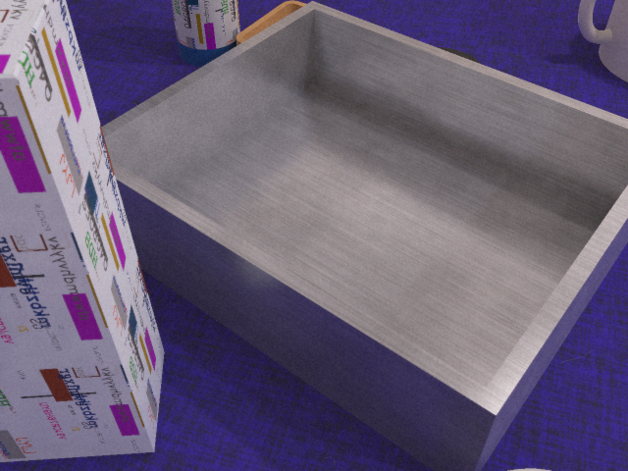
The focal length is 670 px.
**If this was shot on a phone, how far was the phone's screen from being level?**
44°

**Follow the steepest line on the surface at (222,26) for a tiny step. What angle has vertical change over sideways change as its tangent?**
90°

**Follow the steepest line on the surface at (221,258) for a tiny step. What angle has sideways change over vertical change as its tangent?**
0°

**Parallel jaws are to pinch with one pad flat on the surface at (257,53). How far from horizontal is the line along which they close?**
0°

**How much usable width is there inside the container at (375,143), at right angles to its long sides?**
186 millimeters

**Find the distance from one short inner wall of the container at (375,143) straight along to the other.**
228 millimeters

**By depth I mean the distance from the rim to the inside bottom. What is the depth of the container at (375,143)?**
58 millimeters

